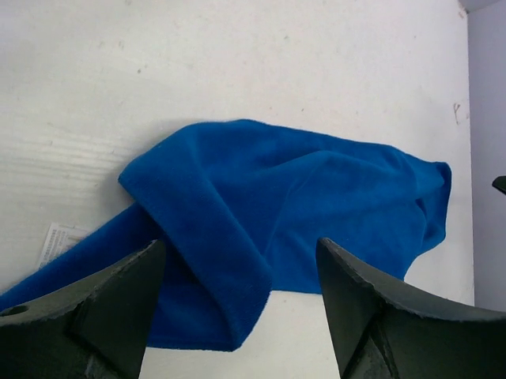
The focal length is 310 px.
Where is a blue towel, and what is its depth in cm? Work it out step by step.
Position in the image: (241, 195)
Edge pixels: (207, 349), (249, 120)
Apparent span = √((249 - 207)² + (349 - 120)²) = 233 px
Actual span ≈ 16.9 cm
Depth = focal length × actual span / apparent span = 310 × 16.9 / 233 = 22.5 cm
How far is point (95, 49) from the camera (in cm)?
18.5
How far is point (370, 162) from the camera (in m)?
0.377
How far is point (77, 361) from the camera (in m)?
0.073
